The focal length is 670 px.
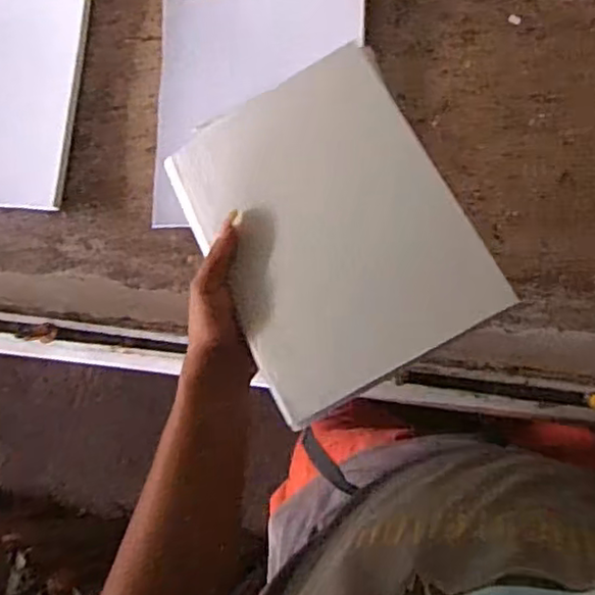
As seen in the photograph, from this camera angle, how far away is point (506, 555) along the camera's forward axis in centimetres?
40.9

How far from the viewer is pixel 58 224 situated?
76.9cm

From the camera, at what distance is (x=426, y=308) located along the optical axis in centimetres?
53.5

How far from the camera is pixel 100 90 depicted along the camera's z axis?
2.502 feet

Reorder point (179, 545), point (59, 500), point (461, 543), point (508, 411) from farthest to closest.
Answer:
1. point (59, 500)
2. point (508, 411)
3. point (179, 545)
4. point (461, 543)

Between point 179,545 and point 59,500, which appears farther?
point 59,500

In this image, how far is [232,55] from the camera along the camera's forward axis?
0.702 meters

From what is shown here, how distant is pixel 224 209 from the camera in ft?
1.973

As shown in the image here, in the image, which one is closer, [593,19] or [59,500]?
[593,19]

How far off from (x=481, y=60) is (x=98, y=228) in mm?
464

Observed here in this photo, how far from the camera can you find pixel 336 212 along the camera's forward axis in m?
0.565

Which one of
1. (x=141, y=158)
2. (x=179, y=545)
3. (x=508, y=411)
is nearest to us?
(x=179, y=545)

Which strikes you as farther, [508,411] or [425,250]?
[508,411]

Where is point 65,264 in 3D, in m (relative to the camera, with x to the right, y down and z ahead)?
(-0.262, -0.039, 0.774)

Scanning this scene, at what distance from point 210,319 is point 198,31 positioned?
328mm

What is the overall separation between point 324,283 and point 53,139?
398 millimetres

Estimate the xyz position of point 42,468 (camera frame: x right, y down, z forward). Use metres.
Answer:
(-0.564, 0.376, 1.553)

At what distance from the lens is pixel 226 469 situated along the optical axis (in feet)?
1.855

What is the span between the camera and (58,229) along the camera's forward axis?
30.31 inches

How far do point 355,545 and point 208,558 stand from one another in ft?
0.483

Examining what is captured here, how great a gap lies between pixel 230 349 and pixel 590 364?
0.368m

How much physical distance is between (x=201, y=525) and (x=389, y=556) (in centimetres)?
17.9

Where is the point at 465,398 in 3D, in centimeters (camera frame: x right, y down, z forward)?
(16.7, 9.9, 66.5)
